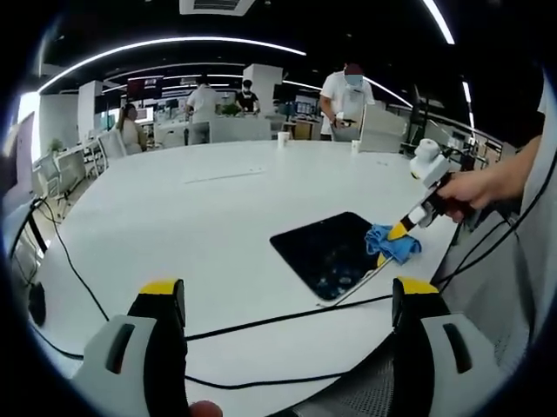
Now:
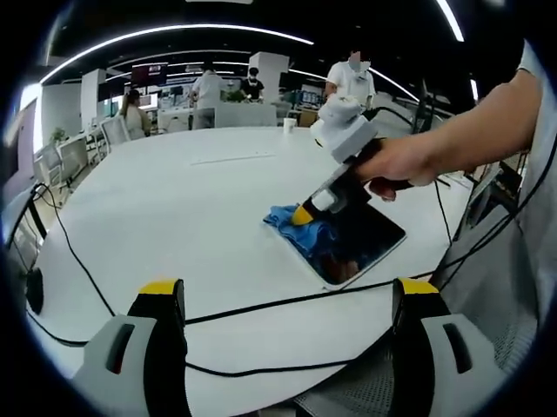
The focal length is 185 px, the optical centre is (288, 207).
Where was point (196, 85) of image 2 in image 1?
[191, 99]
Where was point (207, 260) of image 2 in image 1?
[206, 279]
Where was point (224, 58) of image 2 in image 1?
[218, 71]
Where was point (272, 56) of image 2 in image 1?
[266, 67]
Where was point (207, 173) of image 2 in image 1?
[203, 191]
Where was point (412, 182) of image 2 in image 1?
moved
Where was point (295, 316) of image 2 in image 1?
[291, 332]
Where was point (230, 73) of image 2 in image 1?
[225, 85]
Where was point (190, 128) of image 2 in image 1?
[186, 142]
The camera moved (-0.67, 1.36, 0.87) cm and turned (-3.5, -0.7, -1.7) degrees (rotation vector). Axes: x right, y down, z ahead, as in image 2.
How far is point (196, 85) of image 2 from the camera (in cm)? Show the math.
Same point in image 1: (191, 99)
Lens distortion: too large to triangulate
Depth ≈ 183.9 cm
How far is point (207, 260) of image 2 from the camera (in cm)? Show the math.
Same point in image 1: (206, 279)
Lens distortion: too large to triangulate
Depth ≈ 23.7 cm
